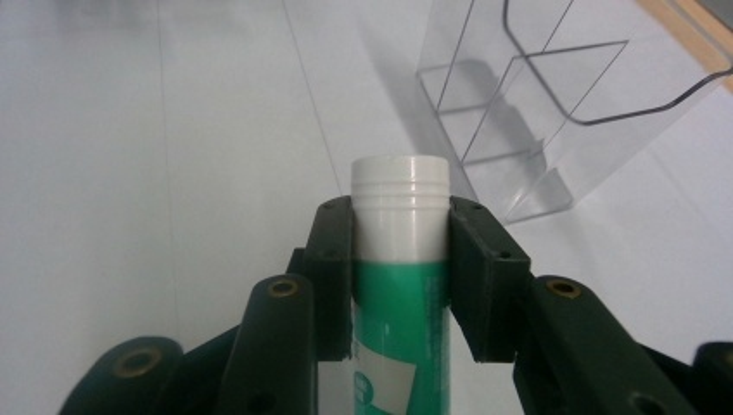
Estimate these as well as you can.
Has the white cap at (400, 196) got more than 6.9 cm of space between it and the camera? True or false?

True

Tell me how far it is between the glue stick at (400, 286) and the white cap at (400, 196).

2.1 cm

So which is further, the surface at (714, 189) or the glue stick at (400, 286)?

The surface at (714, 189)

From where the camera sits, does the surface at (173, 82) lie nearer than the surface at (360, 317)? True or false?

False

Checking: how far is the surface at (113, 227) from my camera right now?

19.3 cm

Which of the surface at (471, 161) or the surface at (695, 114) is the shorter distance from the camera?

The surface at (471, 161)

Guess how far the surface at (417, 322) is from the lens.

8.7 cm

